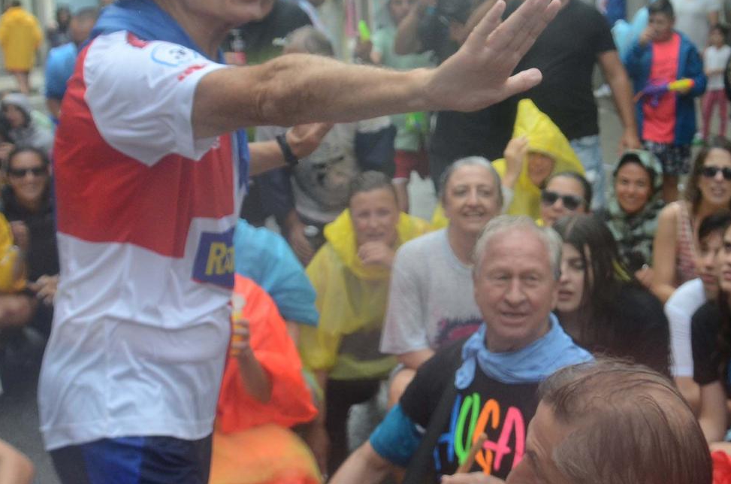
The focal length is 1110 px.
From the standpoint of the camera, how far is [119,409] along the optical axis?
67.8 inches

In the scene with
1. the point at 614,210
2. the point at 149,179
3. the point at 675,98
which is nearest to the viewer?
the point at 149,179

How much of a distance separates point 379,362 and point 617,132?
20.4 ft

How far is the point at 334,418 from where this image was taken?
375 cm

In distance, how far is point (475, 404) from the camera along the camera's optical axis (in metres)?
2.08

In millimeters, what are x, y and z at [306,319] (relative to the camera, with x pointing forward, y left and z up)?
(3544, 180, -238)

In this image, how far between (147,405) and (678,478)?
0.81 m

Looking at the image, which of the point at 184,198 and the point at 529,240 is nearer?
the point at 184,198

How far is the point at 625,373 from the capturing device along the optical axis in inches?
53.7

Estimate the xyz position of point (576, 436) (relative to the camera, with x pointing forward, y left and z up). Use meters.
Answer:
(1.35, -0.26, -0.24)

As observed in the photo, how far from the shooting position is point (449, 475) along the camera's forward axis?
196 centimetres

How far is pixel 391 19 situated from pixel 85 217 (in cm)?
466

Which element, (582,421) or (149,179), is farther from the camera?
(149,179)

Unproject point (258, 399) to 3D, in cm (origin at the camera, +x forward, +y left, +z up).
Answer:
(304, 28, -41)

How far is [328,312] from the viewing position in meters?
3.64

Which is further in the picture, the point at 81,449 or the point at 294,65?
the point at 81,449

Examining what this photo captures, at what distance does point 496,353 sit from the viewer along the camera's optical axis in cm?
211

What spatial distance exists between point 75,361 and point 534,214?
2.33m

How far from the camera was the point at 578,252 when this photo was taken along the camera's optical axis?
302 cm

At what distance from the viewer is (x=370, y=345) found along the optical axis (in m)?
3.69

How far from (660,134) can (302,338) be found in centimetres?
316

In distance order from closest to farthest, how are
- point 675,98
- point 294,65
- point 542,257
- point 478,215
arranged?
1. point 294,65
2. point 542,257
3. point 478,215
4. point 675,98

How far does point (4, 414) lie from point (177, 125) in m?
3.15
